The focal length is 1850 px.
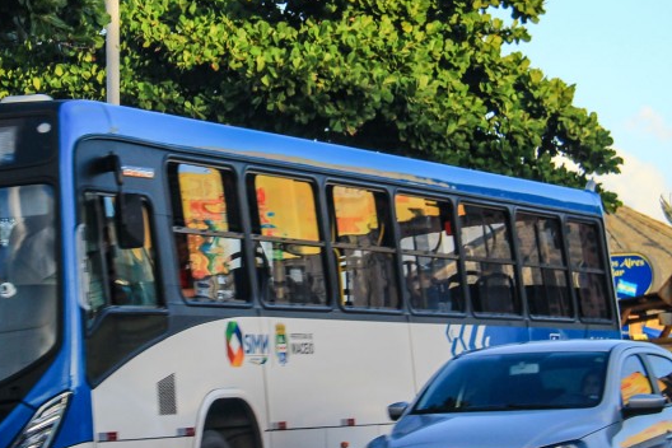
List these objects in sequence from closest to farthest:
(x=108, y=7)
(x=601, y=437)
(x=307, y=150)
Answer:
(x=601, y=437) < (x=307, y=150) < (x=108, y=7)

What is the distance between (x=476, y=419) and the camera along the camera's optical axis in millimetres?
13237

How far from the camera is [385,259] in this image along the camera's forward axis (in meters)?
16.4

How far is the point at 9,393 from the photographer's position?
11.7 metres

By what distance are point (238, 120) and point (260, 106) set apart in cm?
47

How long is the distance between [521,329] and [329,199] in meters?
4.19

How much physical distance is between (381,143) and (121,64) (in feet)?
14.5

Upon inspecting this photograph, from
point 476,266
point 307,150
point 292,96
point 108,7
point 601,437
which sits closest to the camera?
point 601,437

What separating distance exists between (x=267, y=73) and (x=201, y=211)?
15.2 metres

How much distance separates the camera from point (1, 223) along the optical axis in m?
12.0

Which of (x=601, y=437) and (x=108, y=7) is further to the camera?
(x=108, y=7)

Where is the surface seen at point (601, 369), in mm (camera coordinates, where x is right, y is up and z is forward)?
(1961, -1078, 13837)

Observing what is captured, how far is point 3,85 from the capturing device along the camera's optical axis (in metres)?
30.4

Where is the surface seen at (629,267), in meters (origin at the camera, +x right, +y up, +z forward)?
(5.07, -0.76, 32.39)

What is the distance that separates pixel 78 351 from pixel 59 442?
59 centimetres

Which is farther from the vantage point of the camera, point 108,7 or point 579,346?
point 108,7

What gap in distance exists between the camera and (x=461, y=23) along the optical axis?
3152 centimetres

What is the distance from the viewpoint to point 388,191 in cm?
1670

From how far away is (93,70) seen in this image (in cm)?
2993

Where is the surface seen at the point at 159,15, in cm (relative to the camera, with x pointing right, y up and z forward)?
(-286, 338, 3000)

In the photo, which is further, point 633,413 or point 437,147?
point 437,147

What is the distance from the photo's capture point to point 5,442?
456 inches

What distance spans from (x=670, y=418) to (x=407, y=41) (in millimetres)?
16613
